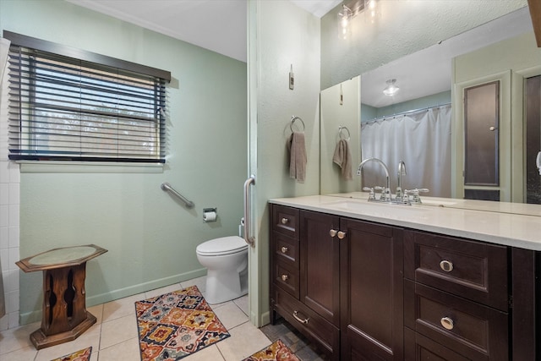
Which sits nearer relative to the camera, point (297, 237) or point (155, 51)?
point (297, 237)

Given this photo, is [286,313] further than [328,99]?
No

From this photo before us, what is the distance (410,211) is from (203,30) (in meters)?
2.27

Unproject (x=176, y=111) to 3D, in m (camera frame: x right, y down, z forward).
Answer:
(-0.92, -0.68, 2.21)

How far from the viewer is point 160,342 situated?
143cm

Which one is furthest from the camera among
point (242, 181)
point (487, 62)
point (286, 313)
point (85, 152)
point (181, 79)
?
point (242, 181)

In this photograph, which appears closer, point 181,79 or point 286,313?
point 286,313

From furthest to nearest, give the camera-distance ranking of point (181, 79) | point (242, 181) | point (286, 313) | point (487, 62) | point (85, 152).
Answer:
point (242, 181)
point (181, 79)
point (85, 152)
point (286, 313)
point (487, 62)

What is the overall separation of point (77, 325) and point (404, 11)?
299 cm

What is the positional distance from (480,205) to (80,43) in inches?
115

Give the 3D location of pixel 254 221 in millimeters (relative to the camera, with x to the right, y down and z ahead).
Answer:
(-120, 301, 1638)

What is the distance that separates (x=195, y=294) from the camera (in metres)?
2.02

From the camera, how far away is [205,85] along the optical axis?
237 cm

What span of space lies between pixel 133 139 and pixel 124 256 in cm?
105

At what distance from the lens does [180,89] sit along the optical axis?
7.31ft

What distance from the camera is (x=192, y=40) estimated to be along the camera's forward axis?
7.33 feet

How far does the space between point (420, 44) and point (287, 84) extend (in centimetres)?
86

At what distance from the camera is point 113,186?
75.9 inches

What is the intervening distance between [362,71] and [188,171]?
179 cm

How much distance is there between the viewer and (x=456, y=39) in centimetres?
122

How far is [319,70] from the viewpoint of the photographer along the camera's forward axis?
6.41 feet

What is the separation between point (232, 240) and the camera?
212 cm

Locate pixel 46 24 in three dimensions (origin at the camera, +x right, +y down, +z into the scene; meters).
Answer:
(-1.66, -1.16, 1.67)
